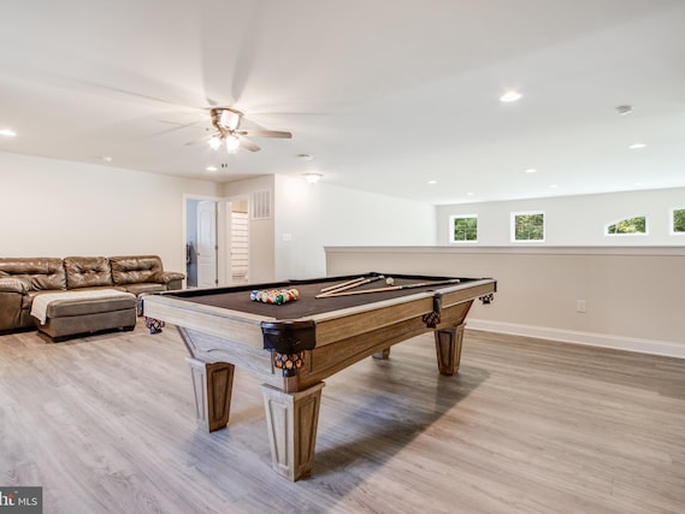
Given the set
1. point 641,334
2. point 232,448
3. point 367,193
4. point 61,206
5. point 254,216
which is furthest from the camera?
point 367,193

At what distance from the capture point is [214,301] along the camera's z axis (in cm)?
220

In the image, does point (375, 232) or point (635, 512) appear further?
point (375, 232)

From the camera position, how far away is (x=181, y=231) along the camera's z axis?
687cm

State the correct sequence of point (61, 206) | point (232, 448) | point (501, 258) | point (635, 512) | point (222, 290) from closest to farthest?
point (635, 512) → point (232, 448) → point (222, 290) → point (501, 258) → point (61, 206)

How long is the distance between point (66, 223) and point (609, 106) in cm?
694

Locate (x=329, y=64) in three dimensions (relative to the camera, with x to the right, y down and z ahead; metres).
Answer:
(-0.09, -1.32, 2.57)

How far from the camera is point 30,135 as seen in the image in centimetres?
423

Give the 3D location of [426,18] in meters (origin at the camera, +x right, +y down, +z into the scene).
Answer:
(0.46, -1.31, 2.05)

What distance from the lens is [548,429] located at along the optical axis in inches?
86.3

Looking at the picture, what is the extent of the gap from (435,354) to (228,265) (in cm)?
500

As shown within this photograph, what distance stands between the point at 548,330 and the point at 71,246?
6.66 m

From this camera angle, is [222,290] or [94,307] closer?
[222,290]

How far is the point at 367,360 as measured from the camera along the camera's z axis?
11.6 ft

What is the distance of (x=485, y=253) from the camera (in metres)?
4.74

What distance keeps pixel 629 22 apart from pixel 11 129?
5.46 m

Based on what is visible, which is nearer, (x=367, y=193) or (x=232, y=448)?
(x=232, y=448)

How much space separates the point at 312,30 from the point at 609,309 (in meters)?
3.93

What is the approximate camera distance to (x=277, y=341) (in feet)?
4.71

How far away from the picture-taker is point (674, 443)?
6.60ft

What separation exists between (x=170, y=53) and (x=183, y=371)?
242 cm

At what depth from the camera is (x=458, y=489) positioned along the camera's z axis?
1.66 meters

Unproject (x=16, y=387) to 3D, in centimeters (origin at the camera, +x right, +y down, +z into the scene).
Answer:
(-246, 98, 284)
